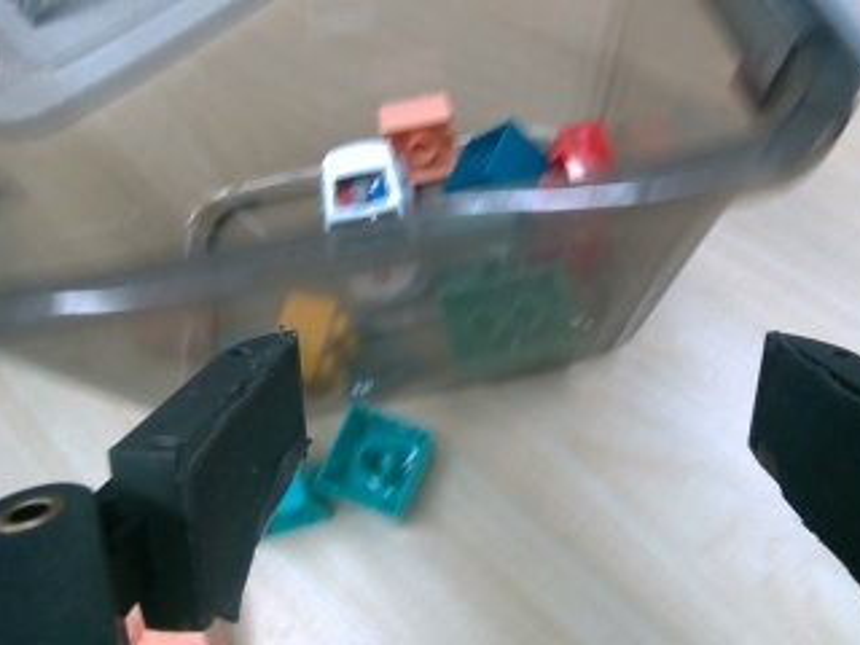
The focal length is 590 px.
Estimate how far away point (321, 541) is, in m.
0.213
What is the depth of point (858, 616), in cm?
19.3
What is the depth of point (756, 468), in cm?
21.6
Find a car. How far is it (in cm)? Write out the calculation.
Pixel: (364, 186)
Edges: (320, 190), (402, 172)
Size in the image = sqrt((402 - 320)**2 + (190 - 172)**2) = 84 px
Real size ~ 3.3 cm
Distance = focal length * real size / size in the image = 590 * 3.3 / 84 = 23.2 cm
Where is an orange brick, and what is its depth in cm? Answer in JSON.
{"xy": [420, 127], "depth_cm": 25.8}
